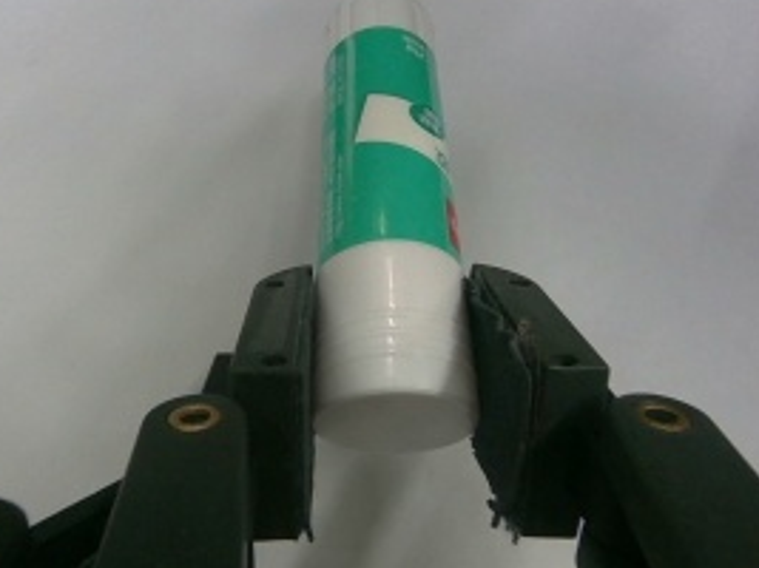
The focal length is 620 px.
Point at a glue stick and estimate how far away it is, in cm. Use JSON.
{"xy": [393, 347], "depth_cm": 7.9}
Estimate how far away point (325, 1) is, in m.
0.213
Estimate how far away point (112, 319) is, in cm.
14.8
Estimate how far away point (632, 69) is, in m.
0.198
